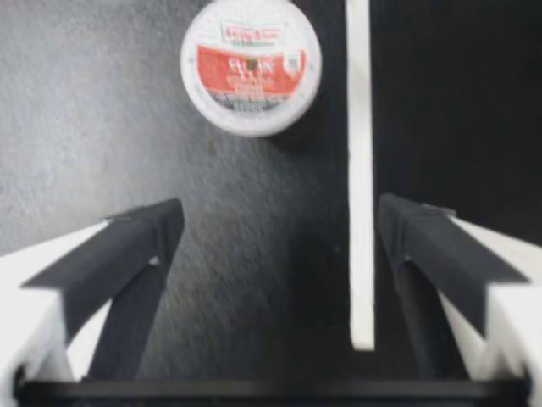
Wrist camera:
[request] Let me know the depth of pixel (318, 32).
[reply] 22.7 cm
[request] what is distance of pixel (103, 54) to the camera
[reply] 23.2 cm
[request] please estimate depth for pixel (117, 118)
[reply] 23.1 cm
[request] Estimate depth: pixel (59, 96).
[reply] 23.3 cm
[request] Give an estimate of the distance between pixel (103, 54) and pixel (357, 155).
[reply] 11.7 cm
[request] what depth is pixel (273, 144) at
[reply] 22.6 cm
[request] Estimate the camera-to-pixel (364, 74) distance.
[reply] 22.5 cm
